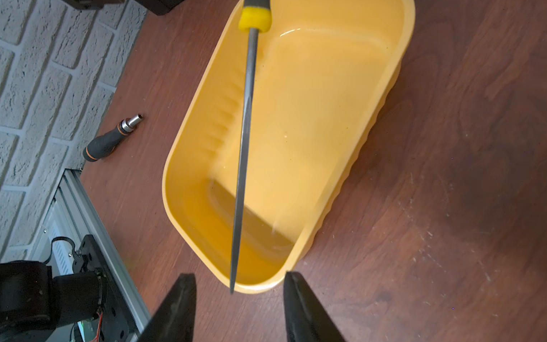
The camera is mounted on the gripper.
Operator: Tell me how far into the scene the spot at column 318, row 90 sits, measured from the camera. Use a full sentence.
Robot: From the viewpoint of this photo, the spot at column 318, row 90 is 9.5 inches away.
Operator: Work out which of the spot at column 49, row 79 and the spot at column 459, row 90 is closer to the camera. Use a full sentence.
Robot: When the spot at column 49, row 79 and the spot at column 459, row 90 are compared by distance to the camera, the closer is the spot at column 459, row 90.
Operator: What's the depth to the spot at column 260, row 290? Use a full sentence.
Robot: The scene depth at the spot at column 260, row 290 is 6.9 inches.
